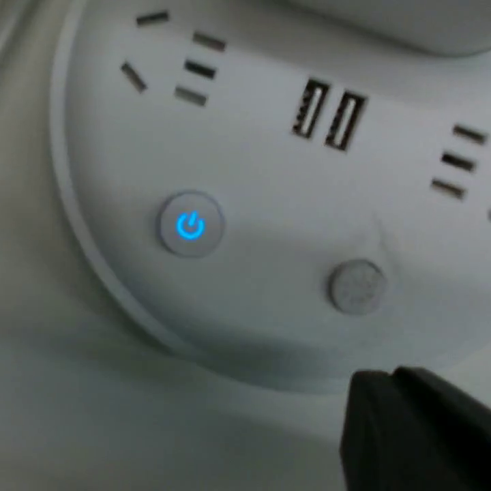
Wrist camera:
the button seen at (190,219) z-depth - 14 centimetres.
